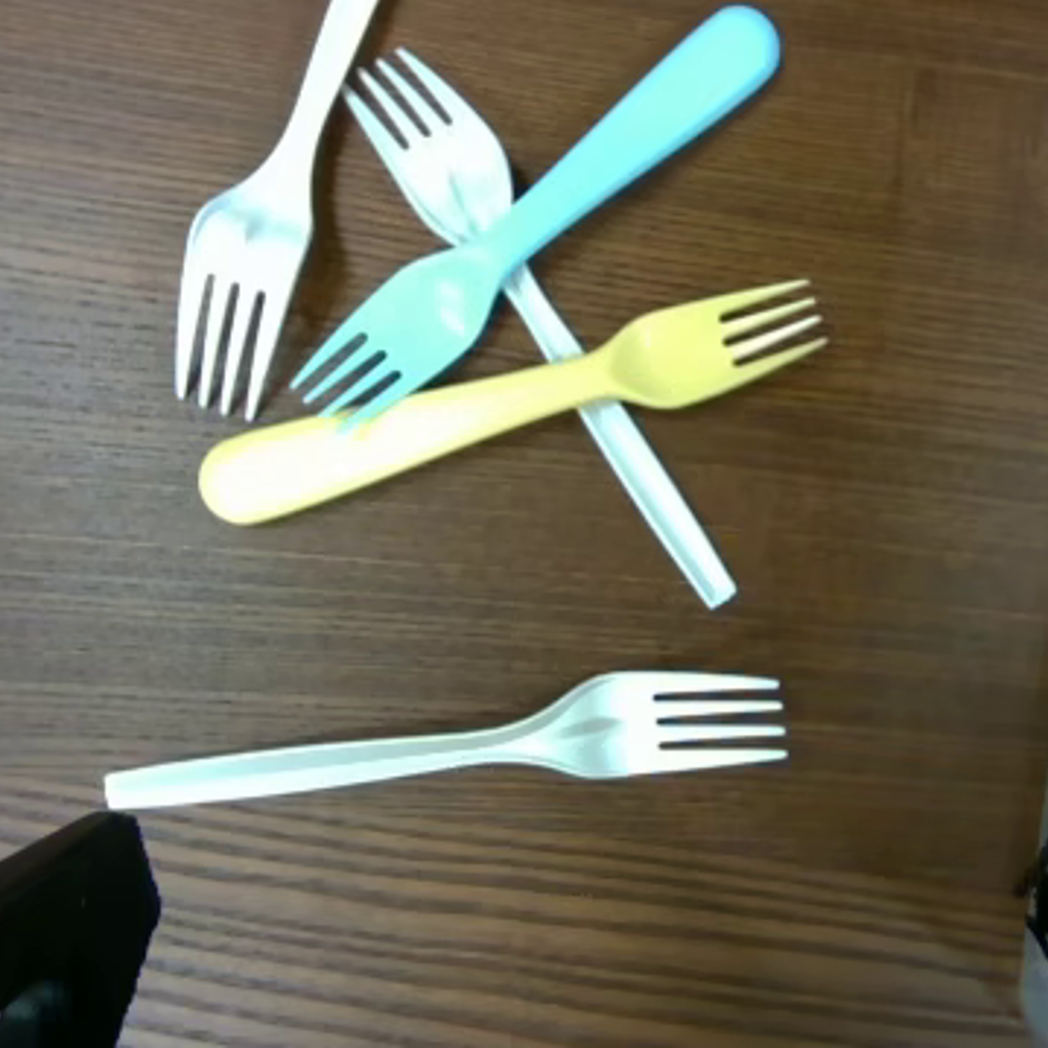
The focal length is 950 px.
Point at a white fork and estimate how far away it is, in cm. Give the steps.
Position in the image: (599, 737)
Opposite edges: (110, 776), (781, 709)
Size in pixels = sqrt((781 - 110)**2 + (776 - 709)**2) = 674 px
True size ~ 16.9 cm
Depth = focal length * true size / size in pixels = 950 * 16.9 / 674 = 23.8 cm
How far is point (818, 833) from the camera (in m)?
0.249
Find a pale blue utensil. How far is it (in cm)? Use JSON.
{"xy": [401, 343], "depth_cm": 23.1}
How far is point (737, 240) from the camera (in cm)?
25.3
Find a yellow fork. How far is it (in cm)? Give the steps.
Position in the image: (290, 465)
Opposite edges: (206, 496), (816, 316)
Size in pixels = sqrt((816 - 206)**2 + (496 - 316)**2) = 636 px
True size ~ 16.3 cm
Depth = focal length * true size / size in pixels = 950 * 16.3 / 636 = 24.3 cm
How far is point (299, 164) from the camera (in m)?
0.235
